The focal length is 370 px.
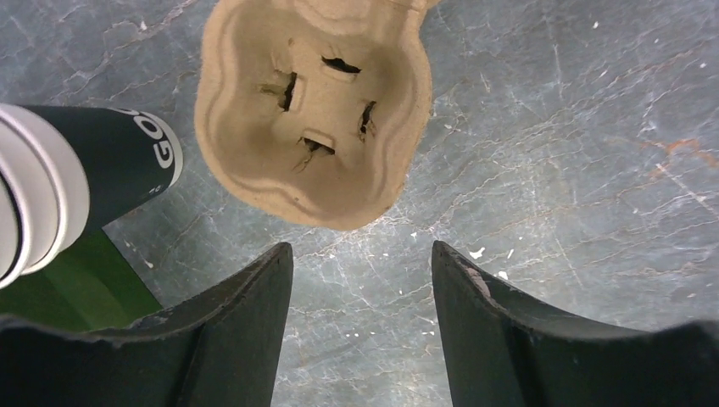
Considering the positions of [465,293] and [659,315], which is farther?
[659,315]

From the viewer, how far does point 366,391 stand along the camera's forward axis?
31.6 cm

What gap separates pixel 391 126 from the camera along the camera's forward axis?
0.16 metres

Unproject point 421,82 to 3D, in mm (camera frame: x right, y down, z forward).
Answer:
(23, -50, 150)

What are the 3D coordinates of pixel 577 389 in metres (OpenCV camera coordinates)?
(0.031, 0.027, 0.054)

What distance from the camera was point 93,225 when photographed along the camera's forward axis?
19.9cm

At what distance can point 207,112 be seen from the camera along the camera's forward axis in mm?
174

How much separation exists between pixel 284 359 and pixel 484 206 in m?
0.21

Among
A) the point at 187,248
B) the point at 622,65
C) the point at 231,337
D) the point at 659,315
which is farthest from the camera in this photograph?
the point at 187,248

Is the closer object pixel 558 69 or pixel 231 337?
pixel 231 337

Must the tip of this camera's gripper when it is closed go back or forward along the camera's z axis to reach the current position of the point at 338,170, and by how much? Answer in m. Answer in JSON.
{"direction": "forward", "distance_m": 0.054}

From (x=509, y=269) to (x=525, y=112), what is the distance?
108 millimetres

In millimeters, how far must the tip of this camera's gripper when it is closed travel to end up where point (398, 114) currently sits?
60

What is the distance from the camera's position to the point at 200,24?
0.24m

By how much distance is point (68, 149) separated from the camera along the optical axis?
0.577 feet

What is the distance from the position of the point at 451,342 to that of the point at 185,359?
0.270ft

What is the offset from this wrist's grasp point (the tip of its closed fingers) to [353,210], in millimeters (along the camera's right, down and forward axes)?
(-3, -16, 25)

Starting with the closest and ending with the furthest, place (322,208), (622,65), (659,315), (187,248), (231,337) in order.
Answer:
(231,337) → (322,208) → (622,65) → (659,315) → (187,248)

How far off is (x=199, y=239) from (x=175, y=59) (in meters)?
0.14

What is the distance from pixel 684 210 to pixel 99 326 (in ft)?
1.35

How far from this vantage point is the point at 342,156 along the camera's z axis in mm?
209

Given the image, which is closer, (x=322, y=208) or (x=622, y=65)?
(x=322, y=208)

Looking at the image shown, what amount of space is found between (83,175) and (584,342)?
21.7 cm

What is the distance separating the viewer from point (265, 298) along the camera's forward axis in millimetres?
110

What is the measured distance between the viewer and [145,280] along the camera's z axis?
0.32 meters

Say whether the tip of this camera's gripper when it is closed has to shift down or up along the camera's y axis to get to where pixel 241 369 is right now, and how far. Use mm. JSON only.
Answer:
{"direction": "down", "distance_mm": 21}

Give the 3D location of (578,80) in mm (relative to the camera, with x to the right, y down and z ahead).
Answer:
(126, -74, 215)
